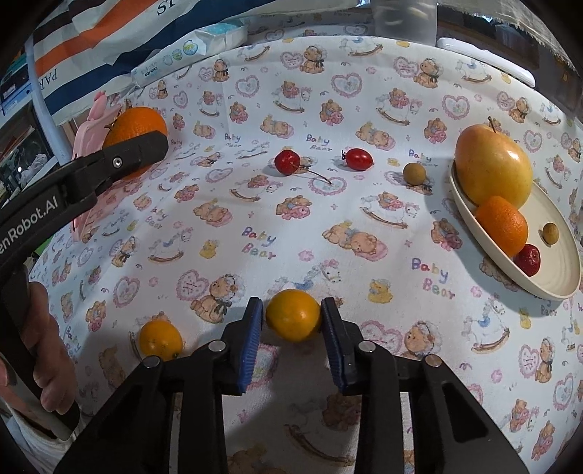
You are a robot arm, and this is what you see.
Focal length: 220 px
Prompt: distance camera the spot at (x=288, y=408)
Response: 94 millimetres

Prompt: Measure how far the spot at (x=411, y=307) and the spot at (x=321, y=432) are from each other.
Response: 90 millimetres

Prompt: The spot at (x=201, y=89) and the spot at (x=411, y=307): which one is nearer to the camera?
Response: the spot at (x=411, y=307)

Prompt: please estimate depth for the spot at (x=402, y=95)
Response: 187 millimetres

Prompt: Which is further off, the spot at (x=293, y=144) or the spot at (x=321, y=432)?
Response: the spot at (x=293, y=144)

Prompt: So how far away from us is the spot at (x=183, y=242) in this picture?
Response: 184 millimetres

